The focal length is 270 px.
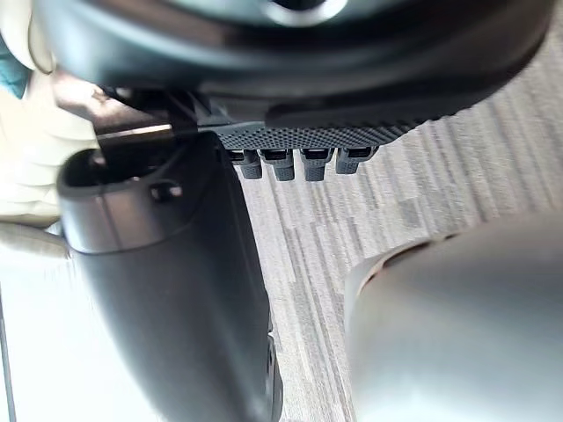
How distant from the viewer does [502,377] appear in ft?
0.32

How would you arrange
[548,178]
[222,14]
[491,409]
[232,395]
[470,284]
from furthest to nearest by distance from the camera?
[548,178]
[470,284]
[491,409]
[232,395]
[222,14]

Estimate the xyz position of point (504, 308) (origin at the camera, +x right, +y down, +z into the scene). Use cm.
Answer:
(9.1, 4.0, 11.2)

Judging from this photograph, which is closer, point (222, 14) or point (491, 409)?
point (222, 14)

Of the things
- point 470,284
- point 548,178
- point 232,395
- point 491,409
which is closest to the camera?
point 232,395

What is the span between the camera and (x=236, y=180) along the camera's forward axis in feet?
0.23

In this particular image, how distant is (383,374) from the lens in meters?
0.14

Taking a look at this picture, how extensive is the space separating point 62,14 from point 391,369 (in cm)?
16.8

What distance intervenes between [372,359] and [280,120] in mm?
142

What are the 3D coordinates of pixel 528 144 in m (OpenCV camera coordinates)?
(0.415, -0.121, 0.457)

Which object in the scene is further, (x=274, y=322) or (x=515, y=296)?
(x=274, y=322)

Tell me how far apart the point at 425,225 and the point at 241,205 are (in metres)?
0.54

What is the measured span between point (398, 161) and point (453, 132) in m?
0.11

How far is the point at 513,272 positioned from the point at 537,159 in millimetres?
471

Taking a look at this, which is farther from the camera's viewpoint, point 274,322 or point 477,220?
point 274,322

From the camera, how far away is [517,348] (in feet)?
0.33

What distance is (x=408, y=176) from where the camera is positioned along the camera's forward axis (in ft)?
1.79

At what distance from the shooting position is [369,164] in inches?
23.16

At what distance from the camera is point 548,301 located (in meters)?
0.11

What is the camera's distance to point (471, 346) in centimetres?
10.9

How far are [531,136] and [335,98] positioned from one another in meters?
0.58

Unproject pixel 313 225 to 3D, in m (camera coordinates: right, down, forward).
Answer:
(0.062, 0.028, 0.660)

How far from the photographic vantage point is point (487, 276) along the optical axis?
126 mm
